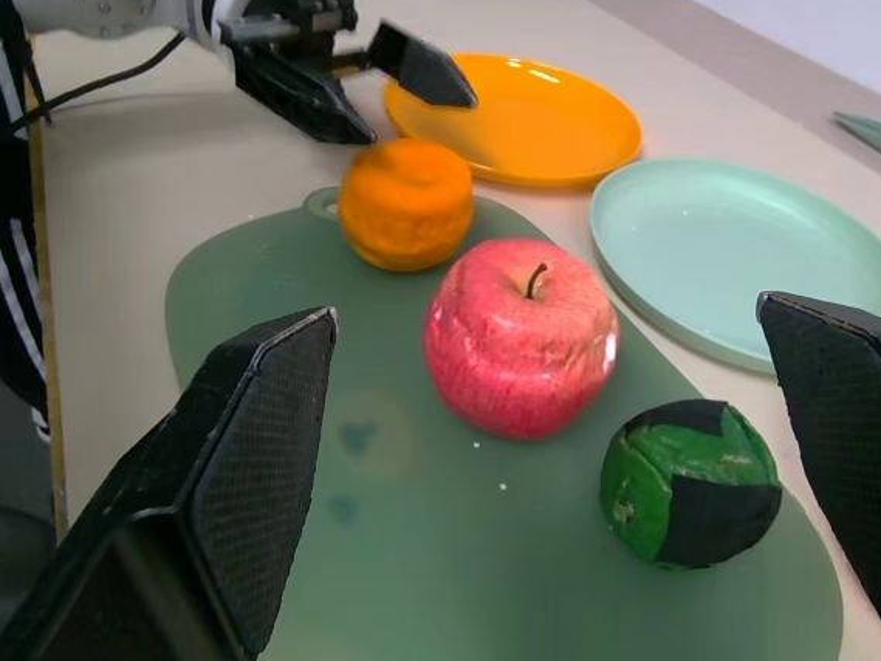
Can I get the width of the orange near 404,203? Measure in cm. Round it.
Measured across, the orange near 404,203 comes to 7cm.
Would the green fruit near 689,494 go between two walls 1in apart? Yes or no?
No
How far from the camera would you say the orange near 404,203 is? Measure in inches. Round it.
The orange near 404,203 sits 11in from the camera.
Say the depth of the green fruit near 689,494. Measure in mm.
Relative to the camera, the green fruit near 689,494 sits at a depth of 197mm.
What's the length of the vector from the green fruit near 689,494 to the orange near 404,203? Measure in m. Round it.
The segment joining the green fruit near 689,494 and the orange near 404,203 has a length of 0.17m.
